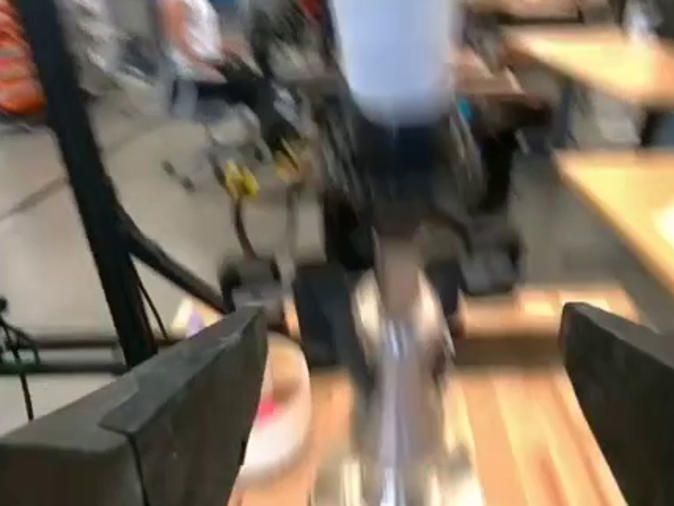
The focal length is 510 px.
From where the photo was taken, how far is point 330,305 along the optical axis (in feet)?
0.901

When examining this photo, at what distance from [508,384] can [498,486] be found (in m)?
0.162

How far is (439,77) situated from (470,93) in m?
1.911

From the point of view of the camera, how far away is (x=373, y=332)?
243 mm

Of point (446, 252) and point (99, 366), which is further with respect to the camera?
point (99, 366)

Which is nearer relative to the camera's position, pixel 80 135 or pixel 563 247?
pixel 80 135

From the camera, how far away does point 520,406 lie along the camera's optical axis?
0.643 m

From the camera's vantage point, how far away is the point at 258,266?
0.307 m

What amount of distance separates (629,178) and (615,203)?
17.1cm

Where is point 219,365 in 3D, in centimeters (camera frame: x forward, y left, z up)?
(7.8, 1.8, -1.7)

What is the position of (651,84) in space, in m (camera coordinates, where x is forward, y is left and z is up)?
(1.750, -1.152, 0.619)

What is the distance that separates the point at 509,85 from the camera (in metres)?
1.888

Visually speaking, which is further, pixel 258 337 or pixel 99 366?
pixel 99 366

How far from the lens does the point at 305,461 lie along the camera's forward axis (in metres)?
0.603

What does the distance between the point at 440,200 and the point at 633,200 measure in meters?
1.011

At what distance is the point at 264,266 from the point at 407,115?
6.93 inches

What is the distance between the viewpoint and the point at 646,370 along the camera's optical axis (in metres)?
0.076

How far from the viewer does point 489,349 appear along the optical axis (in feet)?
2.372

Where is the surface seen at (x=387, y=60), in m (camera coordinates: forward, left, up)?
(0.139, -0.014, 0.054)

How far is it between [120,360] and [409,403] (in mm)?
621

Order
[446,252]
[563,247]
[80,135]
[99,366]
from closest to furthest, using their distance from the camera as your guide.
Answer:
[446,252] < [80,135] < [99,366] < [563,247]

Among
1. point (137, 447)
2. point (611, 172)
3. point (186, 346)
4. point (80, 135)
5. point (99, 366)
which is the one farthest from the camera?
point (611, 172)

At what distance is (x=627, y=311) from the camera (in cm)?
77.5
